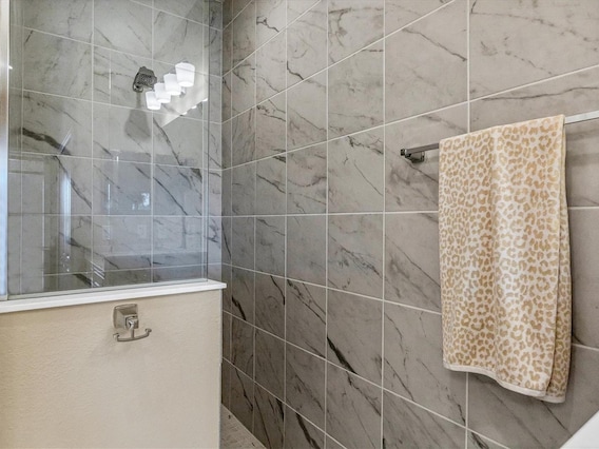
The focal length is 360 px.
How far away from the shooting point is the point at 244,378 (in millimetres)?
2154

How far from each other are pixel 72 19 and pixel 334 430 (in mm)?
1923

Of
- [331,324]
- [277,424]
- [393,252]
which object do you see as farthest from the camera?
[277,424]

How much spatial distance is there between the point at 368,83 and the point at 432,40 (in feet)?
0.91

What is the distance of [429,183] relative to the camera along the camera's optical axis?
115 cm

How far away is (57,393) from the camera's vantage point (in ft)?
3.88

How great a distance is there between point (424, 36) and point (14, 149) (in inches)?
53.7

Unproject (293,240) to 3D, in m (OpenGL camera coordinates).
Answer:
(-0.03, -0.08, -1.74)

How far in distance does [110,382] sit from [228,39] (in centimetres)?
208

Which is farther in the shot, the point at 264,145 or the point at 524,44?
the point at 264,145

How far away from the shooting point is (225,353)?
94.0 inches

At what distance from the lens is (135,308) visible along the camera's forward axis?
1.31 metres

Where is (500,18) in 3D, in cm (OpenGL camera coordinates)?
(55, 56, -98)

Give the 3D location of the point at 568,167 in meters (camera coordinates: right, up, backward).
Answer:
(0.65, 0.14, -0.87)

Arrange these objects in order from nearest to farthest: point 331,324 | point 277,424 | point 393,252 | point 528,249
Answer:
point 528,249
point 393,252
point 331,324
point 277,424

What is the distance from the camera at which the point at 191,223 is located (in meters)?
1.60

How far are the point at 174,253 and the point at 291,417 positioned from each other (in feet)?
3.19

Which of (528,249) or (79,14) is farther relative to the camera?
(79,14)

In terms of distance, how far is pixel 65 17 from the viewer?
1.37 metres

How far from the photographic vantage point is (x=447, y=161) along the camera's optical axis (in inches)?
40.1

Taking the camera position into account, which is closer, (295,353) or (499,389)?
(499,389)

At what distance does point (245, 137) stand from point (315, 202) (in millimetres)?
812

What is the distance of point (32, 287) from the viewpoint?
3.96ft
